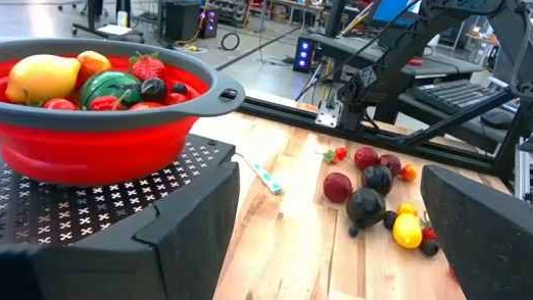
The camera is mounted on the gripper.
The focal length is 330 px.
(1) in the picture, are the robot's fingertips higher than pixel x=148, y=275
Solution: Yes
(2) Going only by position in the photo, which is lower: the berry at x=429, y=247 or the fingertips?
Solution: The berry at x=429, y=247
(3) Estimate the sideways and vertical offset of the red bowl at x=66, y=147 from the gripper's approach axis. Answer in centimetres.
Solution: Left by 16.0 centimetres / down by 3.2 centimetres
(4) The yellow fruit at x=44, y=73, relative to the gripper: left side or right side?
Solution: Left
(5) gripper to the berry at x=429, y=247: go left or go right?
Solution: Right
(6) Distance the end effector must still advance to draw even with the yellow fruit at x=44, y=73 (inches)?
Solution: Roughly 6.9 inches
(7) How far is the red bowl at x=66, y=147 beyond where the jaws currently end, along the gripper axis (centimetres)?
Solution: Roughly 9.2 centimetres
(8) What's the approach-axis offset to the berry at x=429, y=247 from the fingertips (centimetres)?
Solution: Roughly 28.0 centimetres
